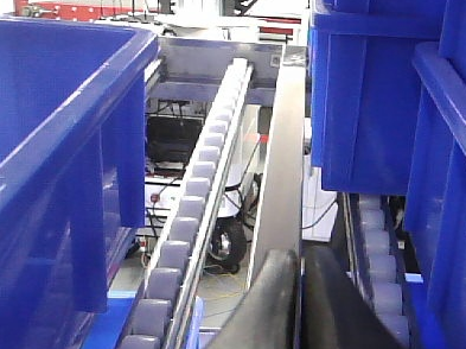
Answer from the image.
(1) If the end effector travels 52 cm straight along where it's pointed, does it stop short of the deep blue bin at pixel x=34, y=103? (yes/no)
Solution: no
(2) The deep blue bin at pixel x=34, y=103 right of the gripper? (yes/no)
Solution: no
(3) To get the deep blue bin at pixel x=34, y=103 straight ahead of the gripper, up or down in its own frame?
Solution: down
